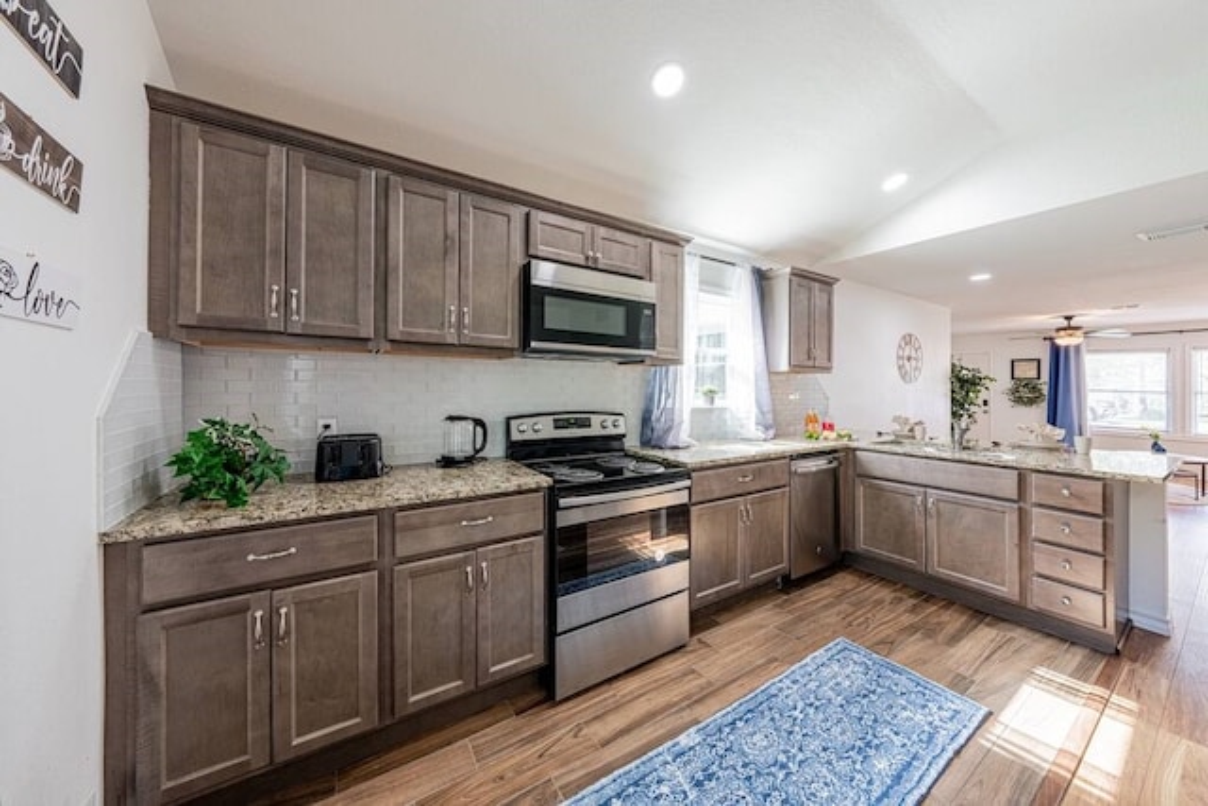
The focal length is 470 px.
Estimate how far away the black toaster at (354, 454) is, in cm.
201.4
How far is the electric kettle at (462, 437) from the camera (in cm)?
247.9
